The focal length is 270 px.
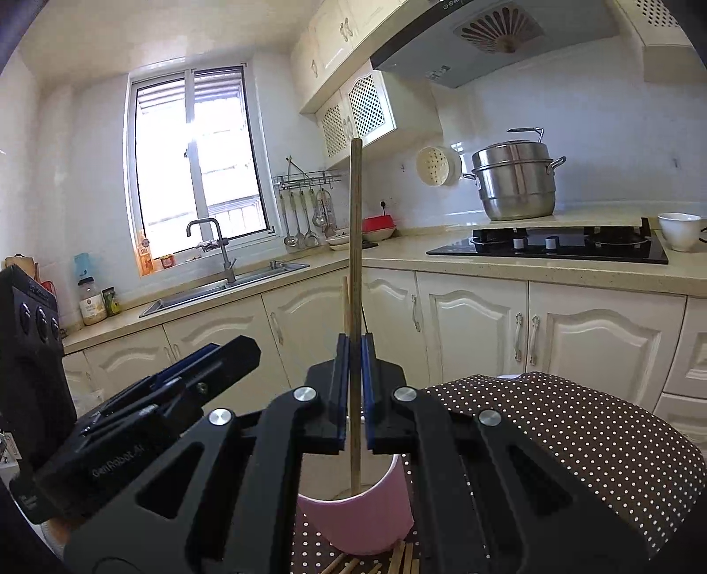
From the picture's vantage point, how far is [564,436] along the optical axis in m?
0.193

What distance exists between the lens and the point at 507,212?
694mm

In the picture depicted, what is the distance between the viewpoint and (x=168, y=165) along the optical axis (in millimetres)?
1214

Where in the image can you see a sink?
[230,287]

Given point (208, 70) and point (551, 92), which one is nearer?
point (551, 92)

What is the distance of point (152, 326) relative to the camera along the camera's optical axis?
2.568ft

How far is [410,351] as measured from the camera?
1.028m

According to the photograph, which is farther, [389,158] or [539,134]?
[389,158]

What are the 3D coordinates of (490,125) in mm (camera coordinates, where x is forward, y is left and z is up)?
(932, -579, 650)

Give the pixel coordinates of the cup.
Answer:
(358,517)

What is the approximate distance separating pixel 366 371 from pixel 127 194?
5.436 ft

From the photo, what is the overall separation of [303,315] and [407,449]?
43.20 inches

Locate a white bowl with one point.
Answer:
[678, 230]

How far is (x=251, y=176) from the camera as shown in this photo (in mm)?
1516

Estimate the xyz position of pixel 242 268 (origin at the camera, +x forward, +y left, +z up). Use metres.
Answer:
(1.441, 0.632, 0.050)

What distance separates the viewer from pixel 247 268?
1.451m

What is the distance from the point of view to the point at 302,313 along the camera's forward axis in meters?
1.133

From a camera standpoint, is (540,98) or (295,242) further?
(295,242)

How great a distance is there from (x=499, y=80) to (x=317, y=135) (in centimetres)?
121.6

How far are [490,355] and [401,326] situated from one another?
409 millimetres
